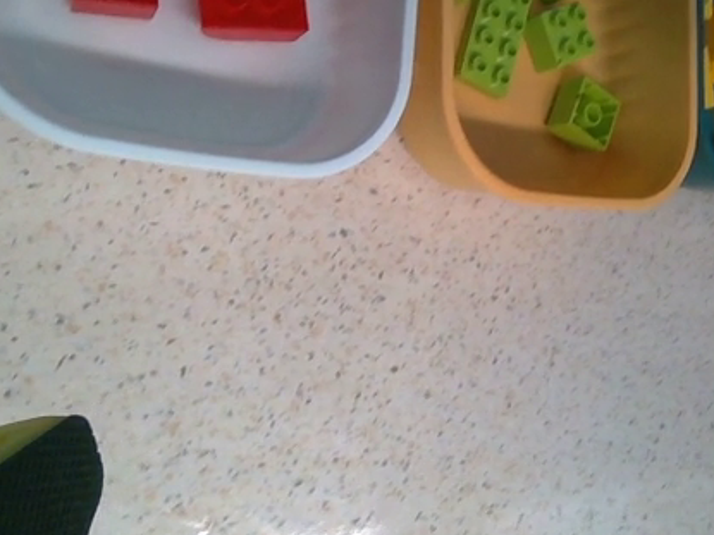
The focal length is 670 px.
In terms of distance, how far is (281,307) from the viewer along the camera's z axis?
1.046 ft

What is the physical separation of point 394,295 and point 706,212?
25.0 centimetres

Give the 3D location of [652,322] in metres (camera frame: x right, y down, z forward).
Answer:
(0.191, 0.036, 0.423)

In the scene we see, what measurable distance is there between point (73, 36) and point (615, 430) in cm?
36.4

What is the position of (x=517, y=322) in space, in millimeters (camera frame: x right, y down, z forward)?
(91, 31, 377)

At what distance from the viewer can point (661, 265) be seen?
42.6 centimetres

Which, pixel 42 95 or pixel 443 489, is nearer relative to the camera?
pixel 42 95

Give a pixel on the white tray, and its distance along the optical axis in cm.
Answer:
(186, 148), 23.8 cm

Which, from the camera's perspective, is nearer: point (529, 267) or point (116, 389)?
point (116, 389)

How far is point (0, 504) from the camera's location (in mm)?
78

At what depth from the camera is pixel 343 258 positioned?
331mm

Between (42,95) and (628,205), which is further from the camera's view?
(628,205)

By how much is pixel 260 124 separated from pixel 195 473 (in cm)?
15.7

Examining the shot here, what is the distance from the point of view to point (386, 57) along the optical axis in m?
0.277

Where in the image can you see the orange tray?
(547, 181)

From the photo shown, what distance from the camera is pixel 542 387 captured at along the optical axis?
38.6 cm

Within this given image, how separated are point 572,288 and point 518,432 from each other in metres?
0.089

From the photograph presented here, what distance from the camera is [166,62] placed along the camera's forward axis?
29.0 centimetres

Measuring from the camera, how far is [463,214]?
0.360 metres
